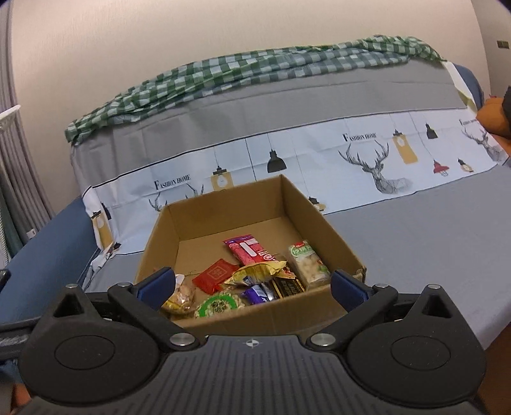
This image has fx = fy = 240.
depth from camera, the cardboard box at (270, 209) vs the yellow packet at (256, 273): farther
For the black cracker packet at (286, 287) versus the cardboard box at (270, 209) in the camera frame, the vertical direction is down.
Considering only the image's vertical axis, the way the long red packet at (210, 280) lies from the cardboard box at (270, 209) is down.
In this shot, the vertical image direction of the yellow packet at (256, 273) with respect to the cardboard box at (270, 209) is down.
